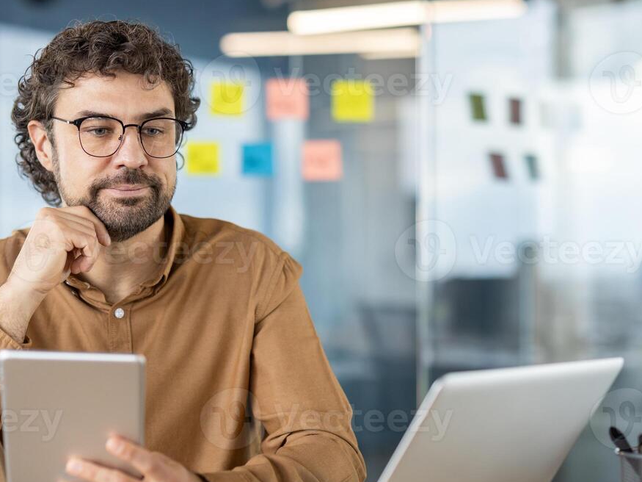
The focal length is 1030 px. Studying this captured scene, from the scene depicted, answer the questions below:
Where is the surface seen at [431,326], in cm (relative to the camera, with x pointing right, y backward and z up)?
(38, -352, -29)

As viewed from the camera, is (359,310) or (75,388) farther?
(359,310)

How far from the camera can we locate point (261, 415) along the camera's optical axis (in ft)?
5.65

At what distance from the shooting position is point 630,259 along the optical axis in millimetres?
3411

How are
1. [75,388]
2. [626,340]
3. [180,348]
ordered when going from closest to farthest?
1. [75,388]
2. [180,348]
3. [626,340]

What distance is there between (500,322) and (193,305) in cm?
184

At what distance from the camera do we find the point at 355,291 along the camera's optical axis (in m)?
3.57

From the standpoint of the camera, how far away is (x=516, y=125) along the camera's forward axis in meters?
3.45

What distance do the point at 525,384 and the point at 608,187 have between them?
241 centimetres

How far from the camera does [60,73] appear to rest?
1915 millimetres

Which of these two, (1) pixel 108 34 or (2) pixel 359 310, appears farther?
(2) pixel 359 310

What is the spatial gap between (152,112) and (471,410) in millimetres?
988

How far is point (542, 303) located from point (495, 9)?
0.98m

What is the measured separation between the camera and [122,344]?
1.78 meters

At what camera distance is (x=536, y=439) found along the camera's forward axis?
1.24 metres

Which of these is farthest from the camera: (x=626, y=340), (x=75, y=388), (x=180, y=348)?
(x=626, y=340)

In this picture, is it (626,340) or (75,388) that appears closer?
(75,388)

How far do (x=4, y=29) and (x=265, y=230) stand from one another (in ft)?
3.71

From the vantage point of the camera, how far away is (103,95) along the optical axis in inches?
72.9

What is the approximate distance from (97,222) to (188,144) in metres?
1.74

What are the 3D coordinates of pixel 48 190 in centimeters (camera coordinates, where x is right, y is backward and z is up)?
(-59, -220, 11)

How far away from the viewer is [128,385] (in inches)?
45.1

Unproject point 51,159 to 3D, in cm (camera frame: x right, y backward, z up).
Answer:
(-53, -201, 16)
